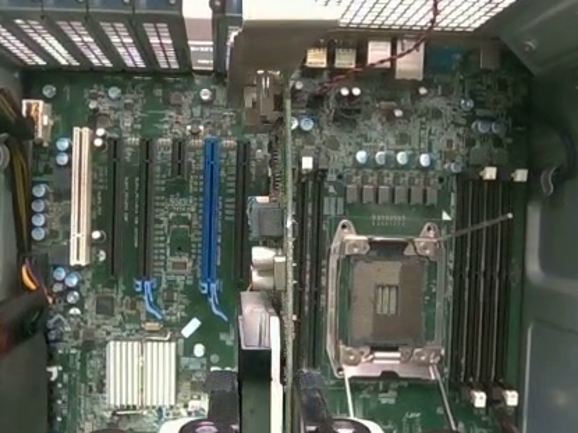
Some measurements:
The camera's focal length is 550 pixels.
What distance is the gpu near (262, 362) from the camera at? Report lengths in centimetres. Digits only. 14.2
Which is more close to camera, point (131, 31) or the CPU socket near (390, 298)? point (131, 31)
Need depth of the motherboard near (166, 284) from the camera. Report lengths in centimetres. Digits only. 34.6
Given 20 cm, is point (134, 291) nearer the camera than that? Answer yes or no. No.
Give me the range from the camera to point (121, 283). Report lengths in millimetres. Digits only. 342
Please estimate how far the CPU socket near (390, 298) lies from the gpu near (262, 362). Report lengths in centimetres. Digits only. 23.3
